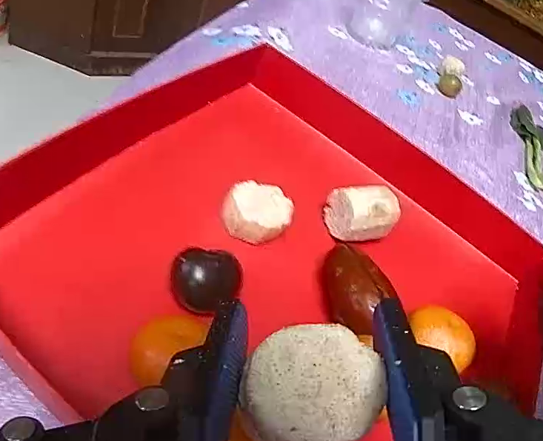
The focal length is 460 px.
distance from the surface at <49, 331> to the surface at <238, 119>:
6.7 inches
the surface at <281, 297> observed depth:
8.1 inches
the surface at <49, 331> depth:
6.1 inches
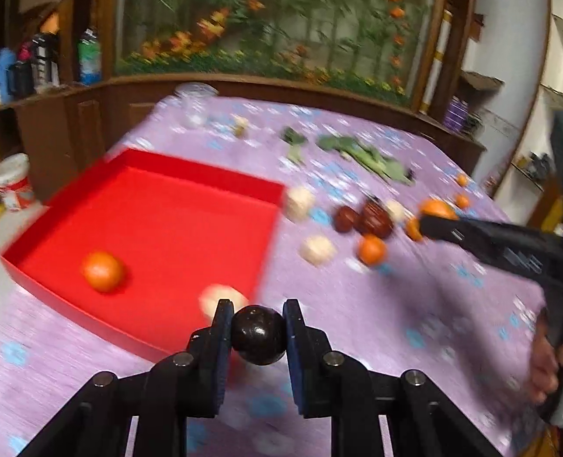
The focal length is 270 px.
distance from the surface at <435, 186> to the surface at <77, 354>:
25.7 inches
the surface at <64, 350> observed depth:
5.6 inches
the surface at <435, 186> depth:
20.5 inches
